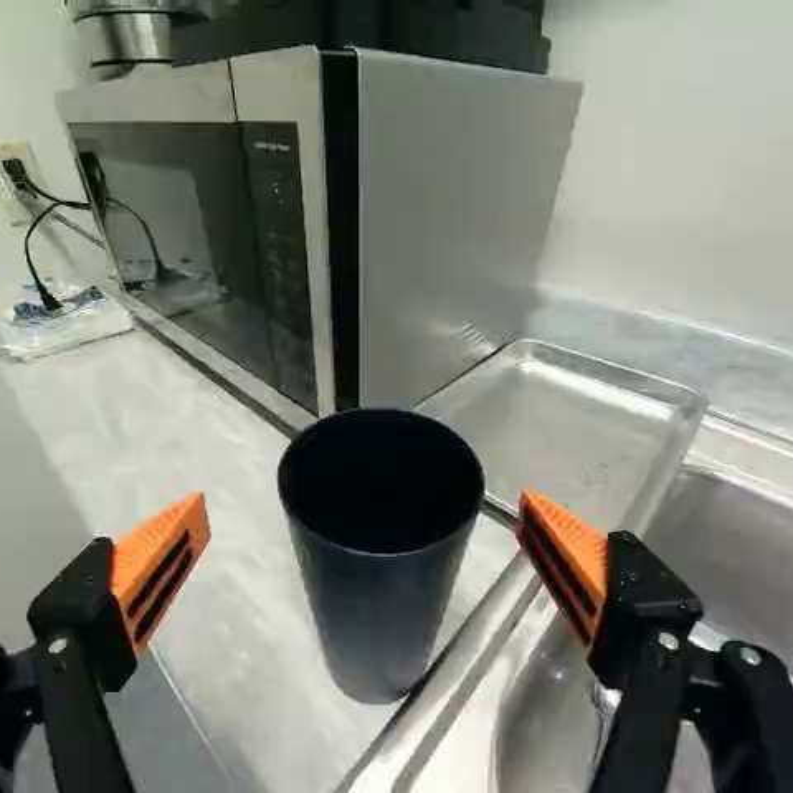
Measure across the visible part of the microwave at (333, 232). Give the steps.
Physical size ≈ 60.6 cm
Edges: (112, 260), (553, 205)
Size in pixels = √((553 - 112)² + (260 - 205)²) = 444 px
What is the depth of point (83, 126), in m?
0.46
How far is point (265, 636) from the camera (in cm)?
27.6
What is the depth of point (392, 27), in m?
0.25
